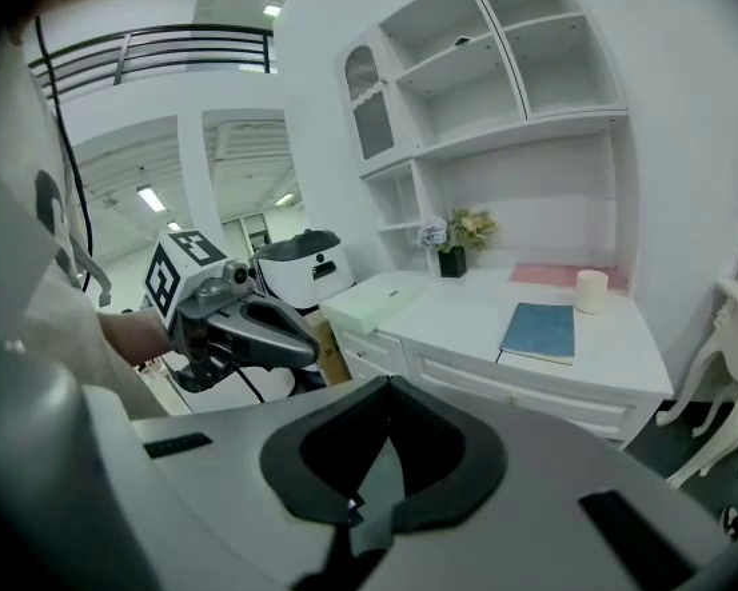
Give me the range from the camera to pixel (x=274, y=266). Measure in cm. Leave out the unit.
109.1
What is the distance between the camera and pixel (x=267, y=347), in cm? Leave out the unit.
17.2
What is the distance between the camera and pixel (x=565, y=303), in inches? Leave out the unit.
16.1
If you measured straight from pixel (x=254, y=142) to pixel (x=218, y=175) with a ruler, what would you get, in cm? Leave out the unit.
103.3
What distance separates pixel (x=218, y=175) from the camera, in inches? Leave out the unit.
103.6
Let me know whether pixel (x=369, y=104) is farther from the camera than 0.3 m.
yes
